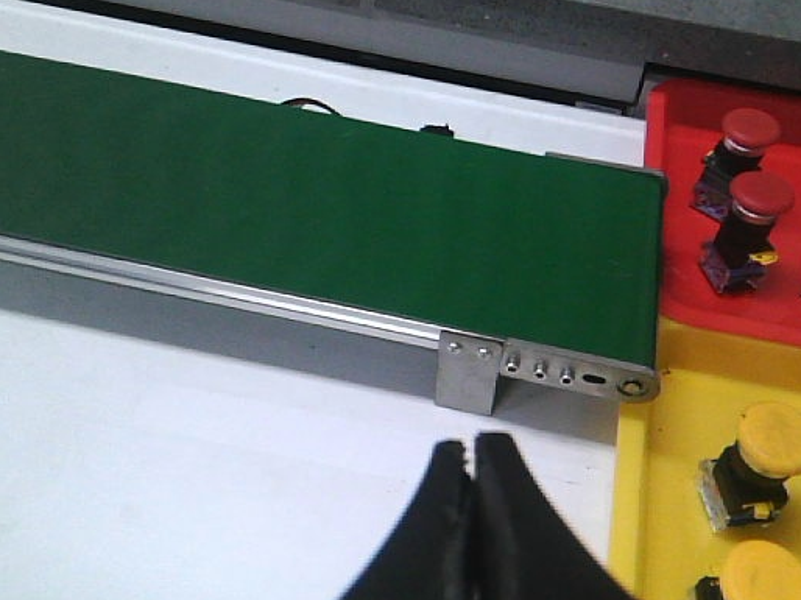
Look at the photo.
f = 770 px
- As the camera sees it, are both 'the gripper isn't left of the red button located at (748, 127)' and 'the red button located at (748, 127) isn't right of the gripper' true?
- No
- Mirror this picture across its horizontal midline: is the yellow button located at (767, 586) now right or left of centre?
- Right
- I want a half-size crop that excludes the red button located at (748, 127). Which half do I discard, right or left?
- Right
